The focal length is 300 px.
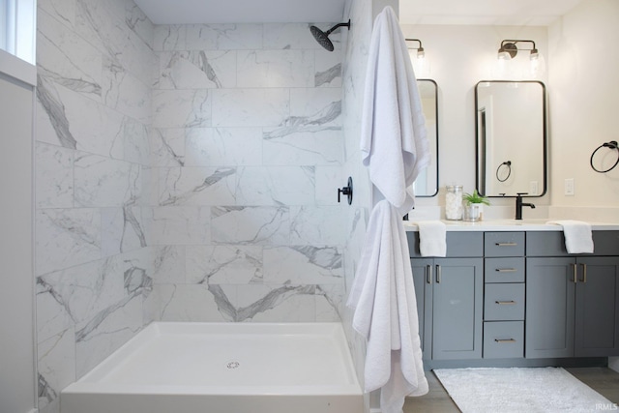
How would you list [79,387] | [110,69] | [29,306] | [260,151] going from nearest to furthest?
[29,306]
[79,387]
[110,69]
[260,151]

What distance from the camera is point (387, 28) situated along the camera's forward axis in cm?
110

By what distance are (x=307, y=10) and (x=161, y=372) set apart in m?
2.46

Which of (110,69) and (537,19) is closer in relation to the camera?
(110,69)

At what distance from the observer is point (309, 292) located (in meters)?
2.23

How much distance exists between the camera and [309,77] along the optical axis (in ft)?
7.34

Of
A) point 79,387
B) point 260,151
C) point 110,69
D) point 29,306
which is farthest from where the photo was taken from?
point 260,151

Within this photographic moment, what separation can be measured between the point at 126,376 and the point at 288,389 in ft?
3.17

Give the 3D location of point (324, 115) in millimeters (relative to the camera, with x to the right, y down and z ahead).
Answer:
(110, -666, 2230)

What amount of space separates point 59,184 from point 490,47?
3.03m

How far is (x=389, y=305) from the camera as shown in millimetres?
1091

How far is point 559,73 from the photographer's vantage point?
7.77ft

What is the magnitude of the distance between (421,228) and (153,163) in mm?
1916

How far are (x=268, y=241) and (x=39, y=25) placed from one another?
5.36ft

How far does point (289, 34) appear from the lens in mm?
2236

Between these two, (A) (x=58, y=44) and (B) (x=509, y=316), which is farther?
(B) (x=509, y=316)

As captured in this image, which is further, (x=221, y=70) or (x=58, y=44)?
(x=221, y=70)

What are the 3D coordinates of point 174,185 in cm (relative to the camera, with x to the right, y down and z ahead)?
(-99, -16, 223)

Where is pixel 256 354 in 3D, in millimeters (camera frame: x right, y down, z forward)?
(-338, 949, 1954)

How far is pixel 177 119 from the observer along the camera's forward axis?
223 centimetres

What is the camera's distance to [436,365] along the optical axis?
6.58 feet

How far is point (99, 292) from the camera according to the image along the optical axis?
1.68 metres

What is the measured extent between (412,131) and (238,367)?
5.30ft
